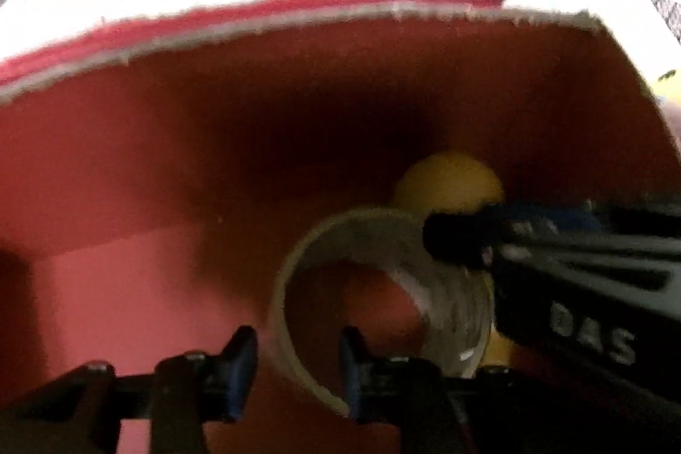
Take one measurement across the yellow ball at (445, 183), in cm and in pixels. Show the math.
Actual size ≈ 4.9 cm
Edges: (393, 195), (495, 173)
Size in pixels = √((495 − 393)² + (195 − 173)²) = 104 px
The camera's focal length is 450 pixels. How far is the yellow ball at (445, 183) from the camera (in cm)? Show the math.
Distance = focal length × actual size / size in pixels = 450 × 4.9 / 104 = 21.2 cm
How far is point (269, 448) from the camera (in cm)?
18.4
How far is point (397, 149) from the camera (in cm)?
21.0
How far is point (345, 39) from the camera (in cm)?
12.5
